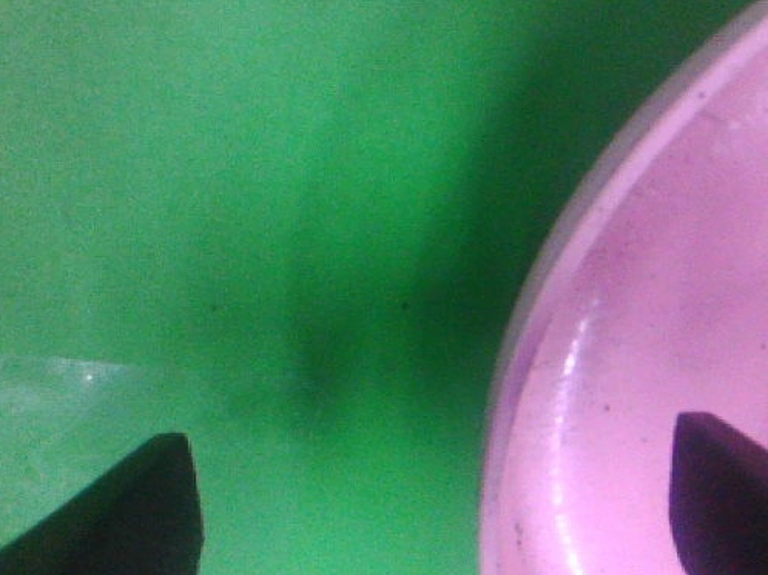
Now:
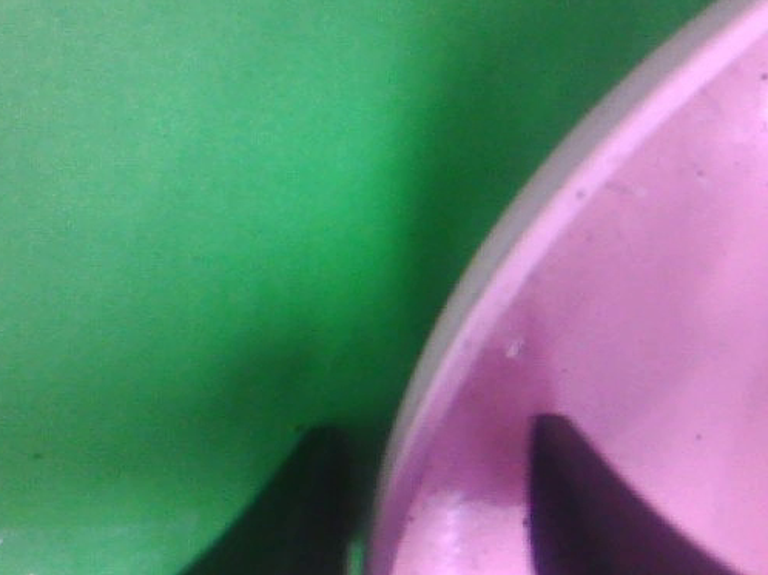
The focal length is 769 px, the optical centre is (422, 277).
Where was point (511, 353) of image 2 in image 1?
[610, 255]
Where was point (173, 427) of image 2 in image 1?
[337, 299]
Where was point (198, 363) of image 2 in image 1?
[361, 247]
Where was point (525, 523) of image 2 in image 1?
[608, 404]
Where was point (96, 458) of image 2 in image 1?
[276, 318]
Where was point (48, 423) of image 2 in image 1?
[245, 285]
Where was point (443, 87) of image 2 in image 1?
[572, 36]
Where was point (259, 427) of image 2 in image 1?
[401, 306]
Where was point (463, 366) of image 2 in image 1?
[572, 262]
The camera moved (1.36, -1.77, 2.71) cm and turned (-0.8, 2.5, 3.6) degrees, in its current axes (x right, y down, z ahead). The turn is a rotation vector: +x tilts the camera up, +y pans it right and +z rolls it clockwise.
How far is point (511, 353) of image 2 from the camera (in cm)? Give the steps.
Same point in image 1: (610, 255)
Lens distortion: small
With the camera's turn undone = (610, 255) rotated by (0.8, -2.5, -3.6) degrees = (573, 234)
Parallax in y = 234 - 353 = -119 px
Pixels from centre = 234 - 277 = -43 px
Depth = (focal length × move down - pixels from centre × move ahead) / parallax = (769 × (-1.77) - (-43) × 2.71) / (-119) = (-1361.13 - (-116.53)) / (-119) = -1244.6 / (-119) = 10.5 cm
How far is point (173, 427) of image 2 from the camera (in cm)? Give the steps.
Same point in image 1: (337, 299)
Lens distortion: small
With the camera's turn undone = (337, 299) rotated by (0.8, -2.5, -3.6) degrees = (304, 295)
Parallax in y = 295 - 427 = -132 px
Pixels from centre = 295 - 277 = 18 px
Depth = (focal length × move down - pixels from centre × move ahead) / parallax = (769 × (-1.77) - 18 × 2.71) / (-132) = (-1361.13 - 48.78) / (-132) = -1409.91 / (-132) = 10.7 cm
